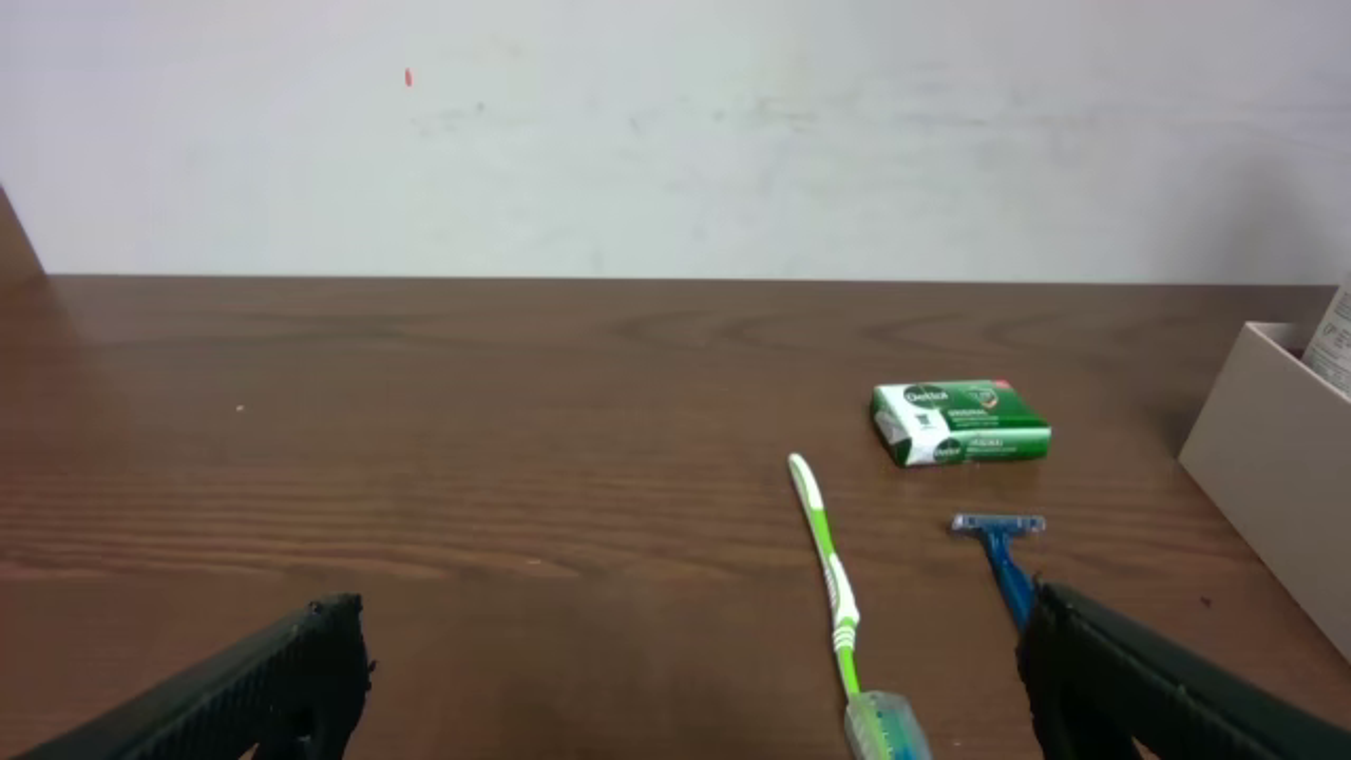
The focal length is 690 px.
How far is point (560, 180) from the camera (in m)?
0.567
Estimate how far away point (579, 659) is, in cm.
28.1
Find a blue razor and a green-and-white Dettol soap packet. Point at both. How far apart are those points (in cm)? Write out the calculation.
Blue razor: at (993, 528), depth ≈ 33.9 cm
Green-and-white Dettol soap packet: at (950, 423), depth ≈ 38.3 cm
Difference in the image plane ≈ 5.0 cm
Depth difference = 38.3 − 33.9 = 4.4 cm
Straight-line distance = √(difference in the image plane² + depth difference²) = √(5.0² + 4.4²) = 6.7 cm
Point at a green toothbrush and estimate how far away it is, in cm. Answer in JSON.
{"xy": [893, 725], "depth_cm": 24.7}
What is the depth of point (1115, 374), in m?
0.487
